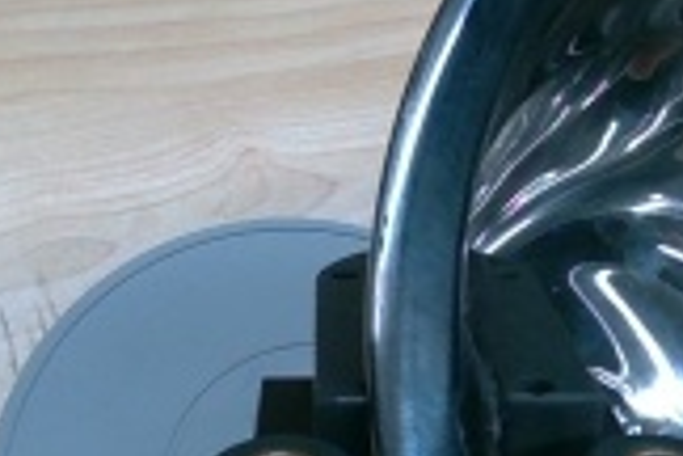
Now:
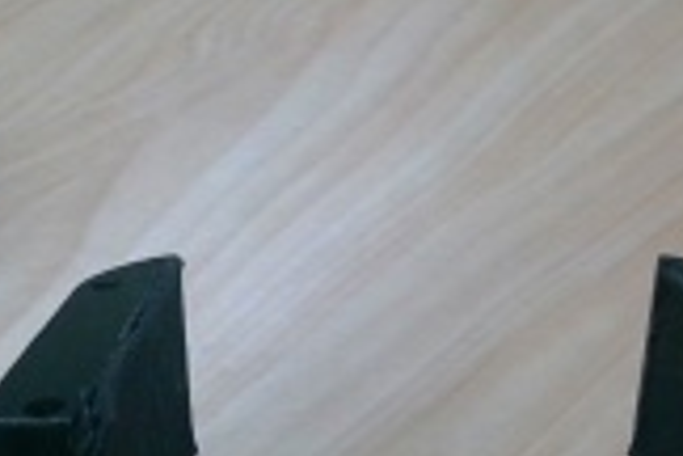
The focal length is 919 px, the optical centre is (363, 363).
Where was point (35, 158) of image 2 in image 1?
out of view
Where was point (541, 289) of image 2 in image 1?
out of view
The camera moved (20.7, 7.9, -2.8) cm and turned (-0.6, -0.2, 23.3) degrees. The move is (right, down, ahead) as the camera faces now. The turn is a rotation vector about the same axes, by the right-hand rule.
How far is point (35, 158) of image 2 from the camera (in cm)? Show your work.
In image 1: out of view, so can't triangulate
Depth by eye ≈ 27.7 cm
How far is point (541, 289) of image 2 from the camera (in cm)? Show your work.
In image 1: out of view, so can't triangulate
Depth by eye ≈ 27.3 cm
